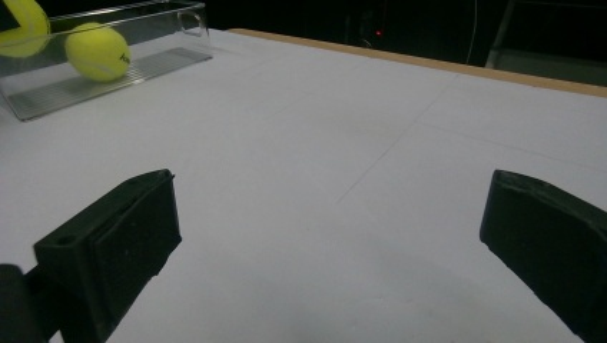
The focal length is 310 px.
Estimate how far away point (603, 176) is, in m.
0.22
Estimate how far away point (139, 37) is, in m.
0.37
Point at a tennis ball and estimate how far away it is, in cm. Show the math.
Position in the image: (98, 52)
Opposite edges: (88, 77), (106, 28)
Apparent size = √((106 − 88)² + (77 − 28)²) = 52 px
True size ≈ 5.8 cm
Depth = focal length × true size / apparent size = 310 × 5.8 / 52 = 34.6 cm
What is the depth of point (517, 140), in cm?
25.8
